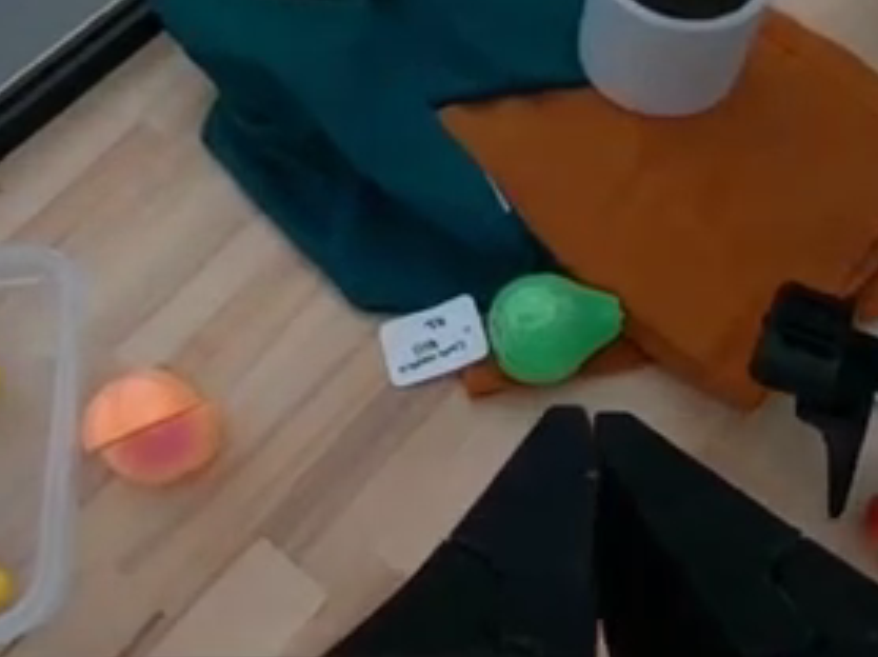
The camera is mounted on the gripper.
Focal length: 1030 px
If you scanned the image starting at its right edge, which would you reach last, the pink-orange peach or the small white tag near (434, 342)? -> The pink-orange peach
Moving from the small white tag near (434, 342) to the pink-orange peach, does the horizontal pixel coordinate increase? -> No
